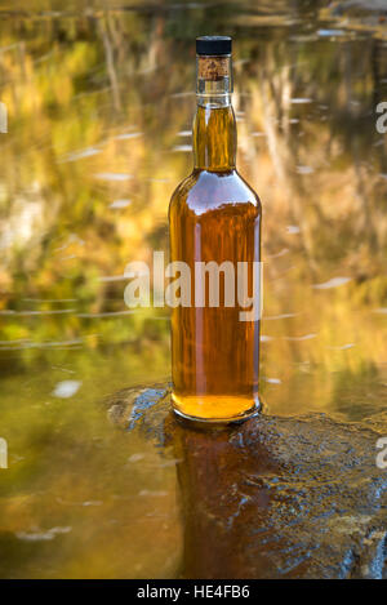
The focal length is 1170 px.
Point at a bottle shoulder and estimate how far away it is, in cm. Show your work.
Position in the image: (213, 191)
Opposite edges: (173, 192), (254, 191)
Size in the image = √((254 − 173)² + (192 − 191)²) = 81 px
Actual size ≈ 6.7 cm
Depth = focal length × actual size ÷ size in the image = 1170 × 6.7 ÷ 81 = 96.8 cm
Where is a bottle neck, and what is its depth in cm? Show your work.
Position in the image: (214, 116)
Opposite edges: (214, 57), (214, 170)
Size in the image = 170 − 57 = 113 px
Actual size ≈ 9.3 cm
Depth = focal length × actual size ÷ size in the image = 1170 × 9.3 ÷ 113 = 96.3 cm
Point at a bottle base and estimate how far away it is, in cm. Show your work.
Position in the image: (216, 408)
Opposite edges: (173, 408), (259, 409)
Size in the image = √((259 − 173)² + (409 − 408)²) = 86 px
Actual size ≈ 7.4 cm
Depth = focal length × actual size ÷ size in the image = 1170 × 7.4 ÷ 86 = 100.7 cm
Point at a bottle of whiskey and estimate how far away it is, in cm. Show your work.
Position in the image: (205, 250)
Opposite edges: (213, 36), (216, 421)
Size in the image = √((216 − 213)² + (421 − 36)²) = 385 px
Actual size ≈ 32.2 cm
Depth = focal length × actual size ÷ size in the image = 1170 × 32.2 ÷ 385 = 97.9 cm
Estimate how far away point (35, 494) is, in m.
0.91
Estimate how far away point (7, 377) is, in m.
1.09
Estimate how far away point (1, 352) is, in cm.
114.7
